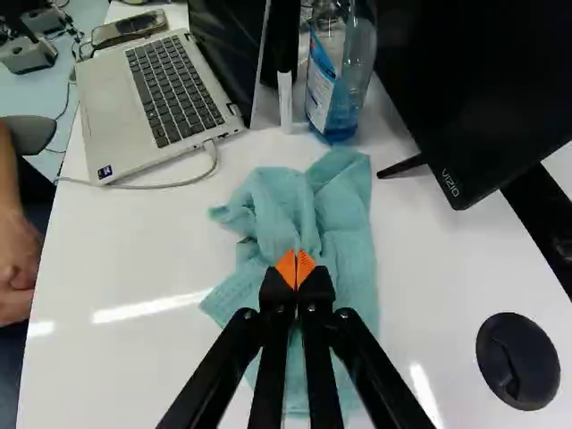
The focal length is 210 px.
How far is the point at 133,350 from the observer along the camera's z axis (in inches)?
8.42

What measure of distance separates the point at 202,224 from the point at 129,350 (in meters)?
0.149

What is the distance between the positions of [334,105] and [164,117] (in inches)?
10.08

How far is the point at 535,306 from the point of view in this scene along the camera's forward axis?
231mm

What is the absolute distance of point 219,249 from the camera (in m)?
0.257

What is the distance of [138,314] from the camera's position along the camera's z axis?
22.8cm

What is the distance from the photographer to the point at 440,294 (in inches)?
9.32

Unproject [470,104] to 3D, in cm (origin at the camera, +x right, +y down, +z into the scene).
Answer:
(16.2, -10.9, 19.2)

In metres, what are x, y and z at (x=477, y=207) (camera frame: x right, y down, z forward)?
(0.243, -0.020, 0.280)

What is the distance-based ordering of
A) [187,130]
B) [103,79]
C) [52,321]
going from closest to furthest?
[52,321], [187,130], [103,79]

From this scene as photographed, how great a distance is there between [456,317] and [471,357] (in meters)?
0.039

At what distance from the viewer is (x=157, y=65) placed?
37.6 cm

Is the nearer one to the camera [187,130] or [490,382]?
[490,382]

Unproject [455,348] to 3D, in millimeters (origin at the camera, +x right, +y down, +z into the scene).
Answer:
(166, 129, 216)

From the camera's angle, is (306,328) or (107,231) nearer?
(306,328)

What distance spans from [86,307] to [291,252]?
0.243m

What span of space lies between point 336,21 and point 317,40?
26 mm

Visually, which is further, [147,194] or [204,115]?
[204,115]

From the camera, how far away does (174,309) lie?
23.1cm

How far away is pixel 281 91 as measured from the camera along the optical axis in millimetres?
270

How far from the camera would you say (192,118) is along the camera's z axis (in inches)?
12.74

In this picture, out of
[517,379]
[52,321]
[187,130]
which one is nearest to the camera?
[517,379]

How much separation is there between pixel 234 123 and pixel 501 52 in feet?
0.982
